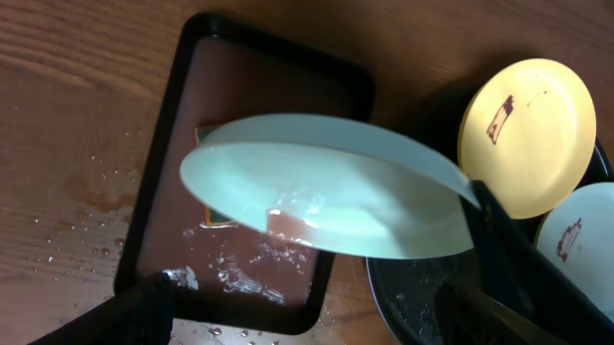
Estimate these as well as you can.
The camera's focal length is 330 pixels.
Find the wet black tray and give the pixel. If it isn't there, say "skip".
column 413, row 295
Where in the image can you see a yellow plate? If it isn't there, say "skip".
column 529, row 135
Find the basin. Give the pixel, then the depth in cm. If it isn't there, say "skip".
column 273, row 95, 33.6 cm
